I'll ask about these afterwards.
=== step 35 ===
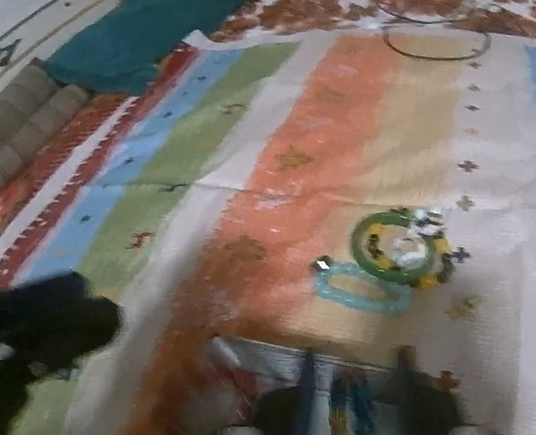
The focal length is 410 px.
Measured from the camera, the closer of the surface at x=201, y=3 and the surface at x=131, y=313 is the surface at x=131, y=313.
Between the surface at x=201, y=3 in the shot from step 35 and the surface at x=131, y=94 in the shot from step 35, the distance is 0.28 metres.
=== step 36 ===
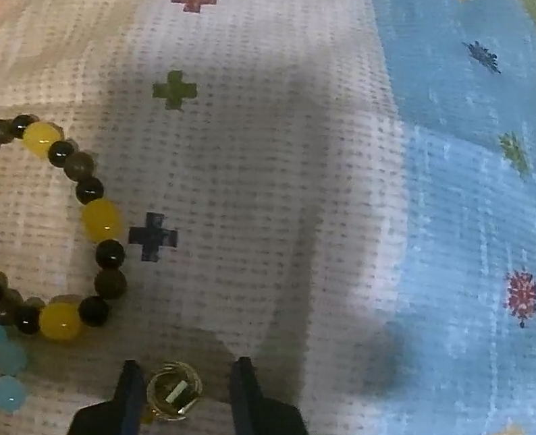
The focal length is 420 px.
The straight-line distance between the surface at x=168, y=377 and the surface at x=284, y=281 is 0.05 metres.
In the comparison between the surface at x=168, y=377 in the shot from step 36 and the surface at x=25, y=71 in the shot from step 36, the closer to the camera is the surface at x=168, y=377 in the shot from step 36.
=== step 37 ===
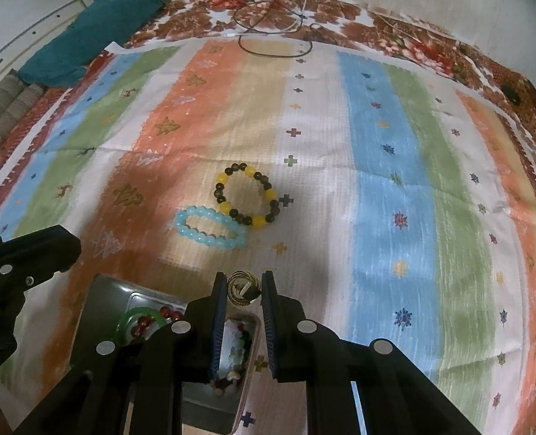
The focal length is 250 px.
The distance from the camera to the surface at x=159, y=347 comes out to 0.06 metres.
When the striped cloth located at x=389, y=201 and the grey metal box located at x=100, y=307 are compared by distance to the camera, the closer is the grey metal box.
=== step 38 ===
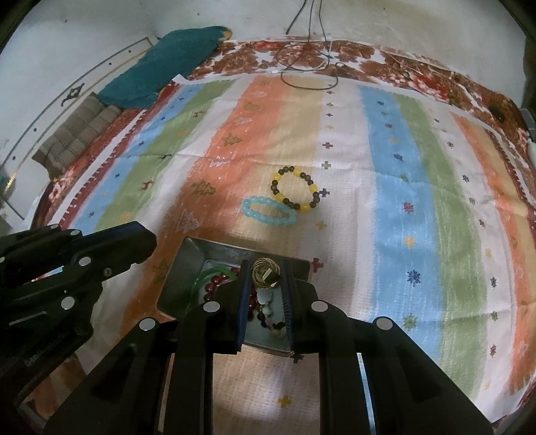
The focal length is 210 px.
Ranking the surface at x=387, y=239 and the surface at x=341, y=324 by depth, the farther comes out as the surface at x=387, y=239.
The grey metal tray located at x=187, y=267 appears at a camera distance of 0.23 metres.
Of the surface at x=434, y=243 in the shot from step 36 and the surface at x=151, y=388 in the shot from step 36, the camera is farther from the surface at x=434, y=243 in the shot from step 36.
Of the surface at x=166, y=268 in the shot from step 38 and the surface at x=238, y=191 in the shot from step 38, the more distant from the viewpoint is the surface at x=238, y=191 in the shot from step 38.
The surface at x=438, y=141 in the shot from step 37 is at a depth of 0.34 metres.
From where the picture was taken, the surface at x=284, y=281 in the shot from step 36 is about 0.13 metres away.
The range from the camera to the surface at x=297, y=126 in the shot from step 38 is 0.41 metres.
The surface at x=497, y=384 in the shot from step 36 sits 0.13 metres from the camera.
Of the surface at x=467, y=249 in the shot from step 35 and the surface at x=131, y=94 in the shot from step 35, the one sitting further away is the surface at x=131, y=94 in the shot from step 35.
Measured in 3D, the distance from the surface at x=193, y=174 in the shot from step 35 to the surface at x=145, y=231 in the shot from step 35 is 0.09 metres.
